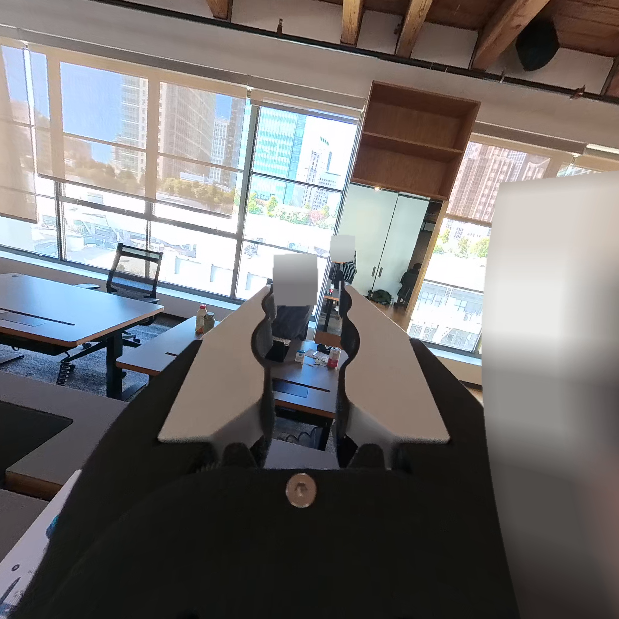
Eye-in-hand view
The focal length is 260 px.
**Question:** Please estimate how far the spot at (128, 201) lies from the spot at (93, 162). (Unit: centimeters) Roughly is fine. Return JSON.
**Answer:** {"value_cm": 57}

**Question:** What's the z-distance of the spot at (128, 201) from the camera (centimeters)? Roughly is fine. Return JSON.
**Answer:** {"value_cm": 335}

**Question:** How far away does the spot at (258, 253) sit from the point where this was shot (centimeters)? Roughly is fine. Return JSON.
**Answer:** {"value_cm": 341}

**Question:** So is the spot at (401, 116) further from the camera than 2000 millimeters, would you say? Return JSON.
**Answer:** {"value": true}

